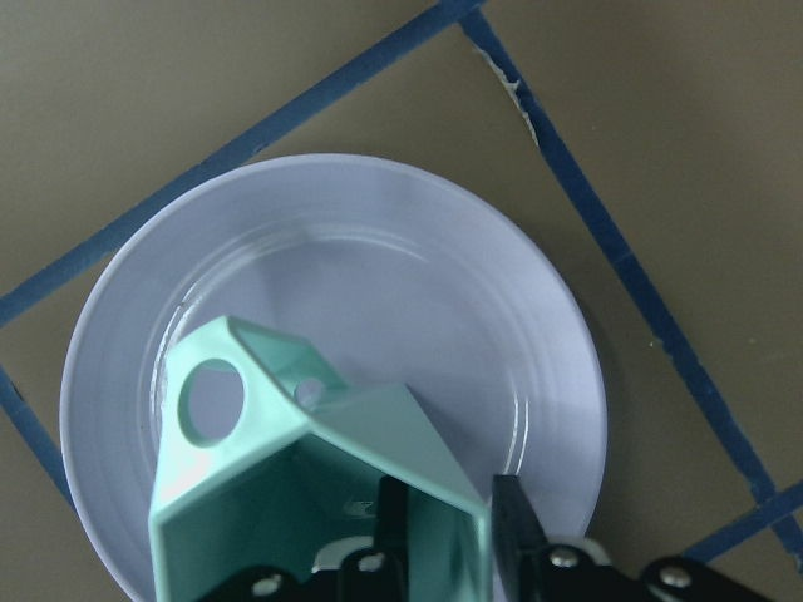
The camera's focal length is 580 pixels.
Laterally, the plate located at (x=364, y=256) lies away from the gripper tips by 2.9 cm to the left.
The range from the camera to the plate is 22.7 cm.
